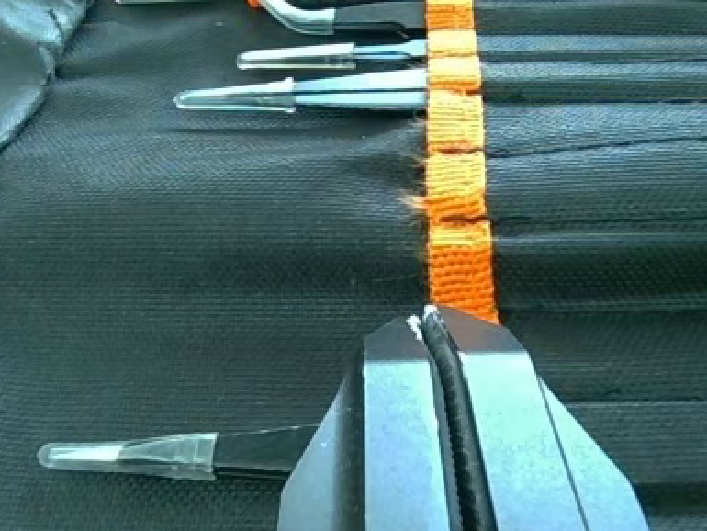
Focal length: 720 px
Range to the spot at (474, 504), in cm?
About 6.4 centimetres
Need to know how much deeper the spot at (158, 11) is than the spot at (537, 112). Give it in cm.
About 4.0 centimetres
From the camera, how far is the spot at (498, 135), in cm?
About 13.6 centimetres
